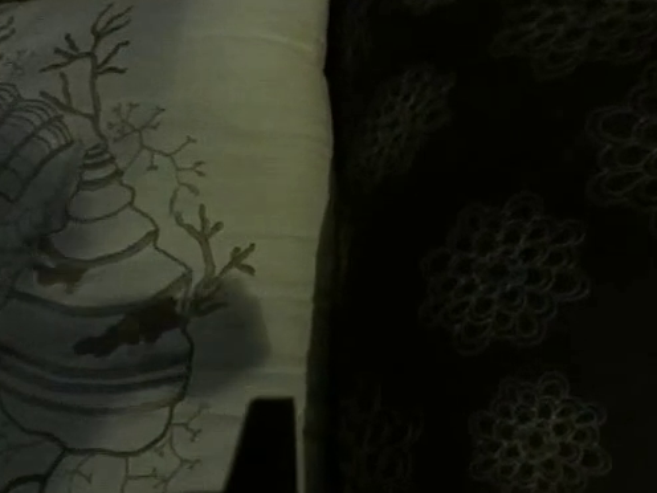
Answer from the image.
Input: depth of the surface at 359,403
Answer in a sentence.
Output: The distance between the lens and the surface at 359,403 is 43.2 centimetres.
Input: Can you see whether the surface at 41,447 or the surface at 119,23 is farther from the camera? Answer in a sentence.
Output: Out of the surface at 41,447 and the surface at 119,23, the one further from the camera is the surface at 119,23.
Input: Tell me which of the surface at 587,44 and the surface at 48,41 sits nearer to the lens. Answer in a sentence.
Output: Between the surface at 587,44 and the surface at 48,41, the one closer to the camera is the surface at 587,44.
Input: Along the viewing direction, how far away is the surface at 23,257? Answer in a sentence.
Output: The camera is separated from the surface at 23,257 by 53.0 centimetres.
